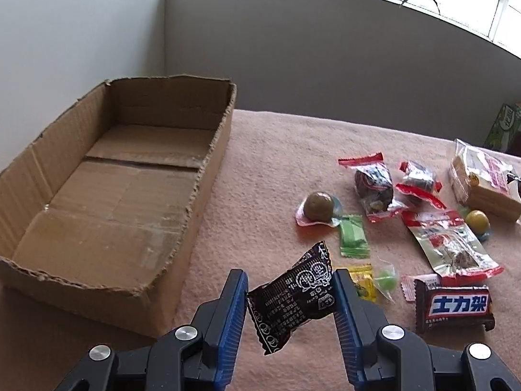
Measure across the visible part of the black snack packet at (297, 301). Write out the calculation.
Actual span: about 2.1 cm
Edge pixels: (279, 276), (310, 320)
Apparent span = sqrt((310 - 279)^2 + (320 - 276)^2) = 54 px
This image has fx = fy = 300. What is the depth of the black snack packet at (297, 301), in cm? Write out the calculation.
Depth = focal length * actual span / apparent span = 300 * 2.1 / 54 = 11.7 cm
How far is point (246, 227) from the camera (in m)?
0.228
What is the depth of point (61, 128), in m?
0.211
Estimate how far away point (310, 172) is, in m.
0.294
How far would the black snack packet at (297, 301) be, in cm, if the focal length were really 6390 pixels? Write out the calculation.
Depth = focal length * actual span / apparent span = 6390 * 2.1 / 54 = 248.5 cm
